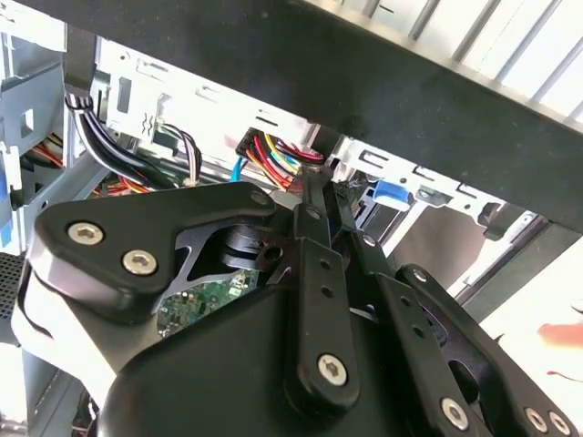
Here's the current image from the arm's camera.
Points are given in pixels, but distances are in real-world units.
(1) how far the point at (67, 330) from the point at (127, 187)
Roughly is fine.
Solution: roughly 264 millimetres
(2) how far the point at (64, 360) from the point at (409, 121)
Roughly is fine.
Solution: roughly 127 millimetres
(3) how far the point at (467, 25) from the point at (548, 348)
Roughly is fine.
Solution: roughly 474 millimetres
(4) Which is at less depth: the point at (67, 330) or the point at (548, 348)?
Solution: The point at (67, 330) is closest.
(5) Depth estimate for the point at (467, 25), please. Roughly is fine.
Solution: 267 millimetres or so.
